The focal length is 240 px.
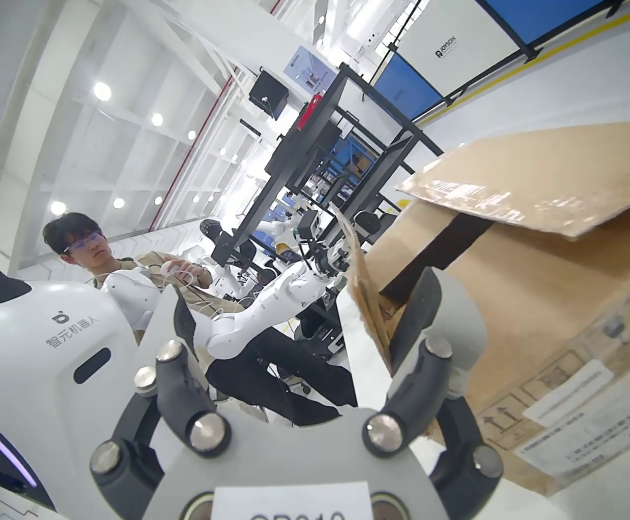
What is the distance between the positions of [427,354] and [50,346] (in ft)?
1.447

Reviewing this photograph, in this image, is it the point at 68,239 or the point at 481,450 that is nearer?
the point at 481,450

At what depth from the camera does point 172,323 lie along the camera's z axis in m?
0.092

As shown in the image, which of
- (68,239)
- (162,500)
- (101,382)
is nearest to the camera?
(162,500)

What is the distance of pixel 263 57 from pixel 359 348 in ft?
14.928

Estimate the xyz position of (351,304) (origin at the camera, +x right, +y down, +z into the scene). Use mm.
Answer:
(126, 126, 707)

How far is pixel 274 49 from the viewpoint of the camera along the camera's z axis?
344.1 centimetres

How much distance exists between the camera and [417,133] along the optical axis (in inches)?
33.11

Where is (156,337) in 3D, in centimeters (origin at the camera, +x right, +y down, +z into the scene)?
(-5.7, 2.8, 8.9)

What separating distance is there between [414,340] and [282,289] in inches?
21.63

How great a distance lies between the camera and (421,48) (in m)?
2.591

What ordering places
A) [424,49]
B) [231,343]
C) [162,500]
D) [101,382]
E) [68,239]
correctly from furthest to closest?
[424,49], [68,239], [231,343], [101,382], [162,500]

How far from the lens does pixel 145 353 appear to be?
0.084 m

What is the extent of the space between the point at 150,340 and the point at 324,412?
113.7 centimetres

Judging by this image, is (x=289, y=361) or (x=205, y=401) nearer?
(x=205, y=401)

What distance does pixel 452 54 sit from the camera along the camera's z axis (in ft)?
7.915

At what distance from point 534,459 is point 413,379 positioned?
0.605ft

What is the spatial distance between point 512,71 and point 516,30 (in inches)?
15.56

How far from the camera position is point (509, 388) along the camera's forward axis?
0.409 feet

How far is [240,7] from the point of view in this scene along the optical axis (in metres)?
3.218

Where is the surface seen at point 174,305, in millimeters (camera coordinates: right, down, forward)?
(-56, 18, 100)

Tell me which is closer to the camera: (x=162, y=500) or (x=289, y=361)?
(x=162, y=500)

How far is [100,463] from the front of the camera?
0.193 ft
